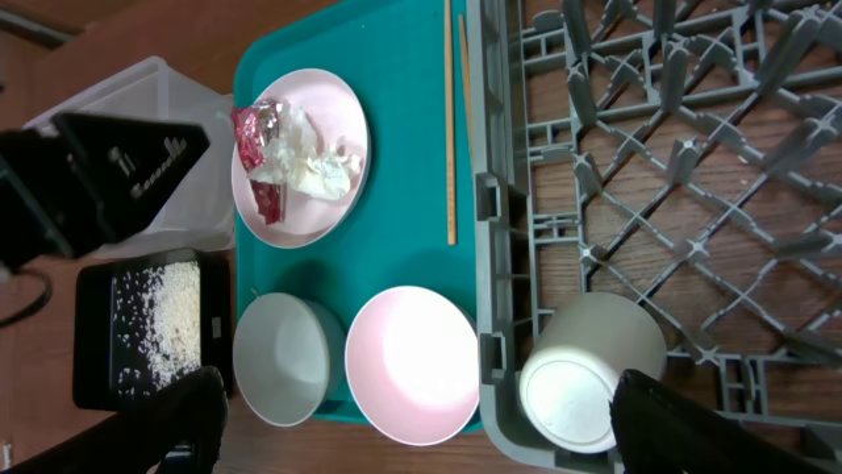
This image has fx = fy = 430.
nearest to tool tip (the grey dish rack at (684, 157) vs the small white cup at (578, 375))	small white cup
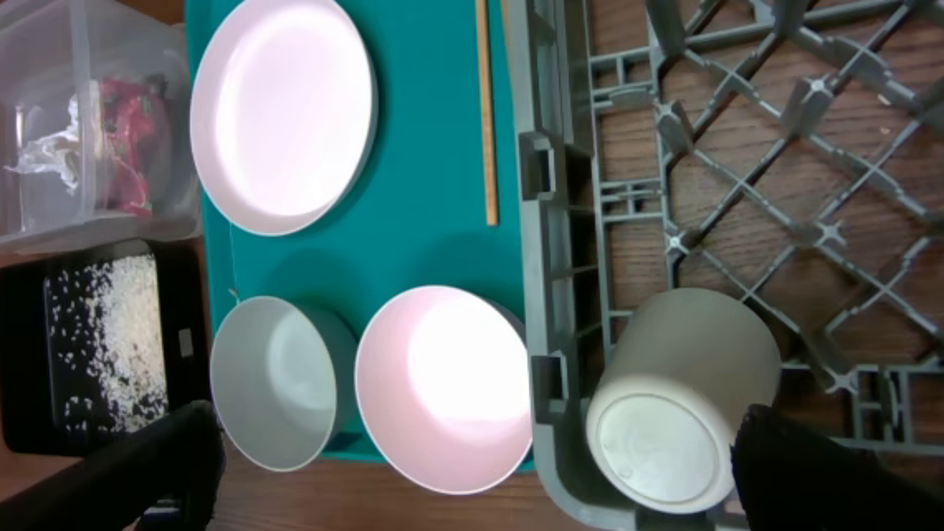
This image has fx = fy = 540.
nearest to tool tip (the rack at (543, 189) vs the cup at (680, 409))	cup
